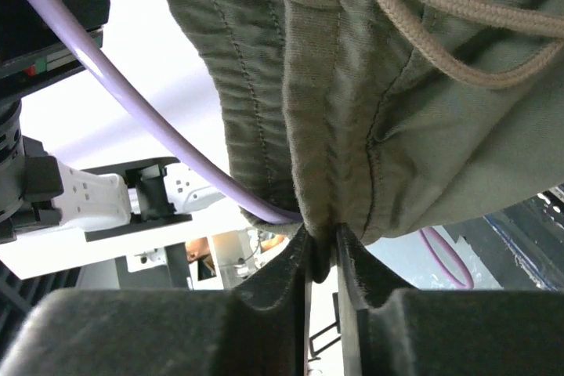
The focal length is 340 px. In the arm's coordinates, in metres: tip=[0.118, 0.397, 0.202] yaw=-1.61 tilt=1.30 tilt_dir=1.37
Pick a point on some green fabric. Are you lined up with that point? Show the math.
Green fabric: pixel (328, 74)
Spot straight below the gripper: (386, 215)
Gap right in the image ≈ -0.003 m
Gap up in the image ≈ 0.068 m
Image right, in the arm's axes = (cos(yaw), sin(yaw)) = (cos(-1.61), sin(-1.61)) = (-0.039, -0.999)
Image up, in the arm's axes = (-sin(yaw), cos(yaw)) = (0.999, -0.039)
Move = gap right × image right + gap up × image up = -0.003 × (-0.039, -0.999) + 0.068 × (0.999, -0.039) = (0.068, 0.000) m
Target = tip + move = (0.118, 0.397) + (0.068, 0.000) = (0.186, 0.397) m
Length of the move = √(0.068² + 0.000²) = 0.068 m
Lined up (within 0.02 m)? 0.068 ≥ 0.02, so no
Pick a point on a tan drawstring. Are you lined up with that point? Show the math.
Tan drawstring: pixel (563, 27)
Spot straight below the gripper: (386, 215)
Gap right in the image ≈ 0.010 m
Gap up in the image ≈ 0.079 m
Image right, in the arm's axes = (cos(yaw), sin(yaw)) = (cos(-1.61), sin(-1.61)) = (-0.039, -0.999)
Image up, in the arm's axes = (-sin(yaw), cos(yaw)) = (0.999, -0.039)
Move = gap right × image right + gap up × image up = 0.010 × (-0.039, -0.999) + 0.079 × (0.999, -0.039) = (0.079, -0.013) m
Target = tip + move = (0.118, 0.397) + (0.079, -0.013) = (0.197, 0.384) m
Length of the move = √(0.079² + (-0.013)²) = 0.080 m
Lined up (within 0.02 m)? 0.080 ≥ 0.02, so no
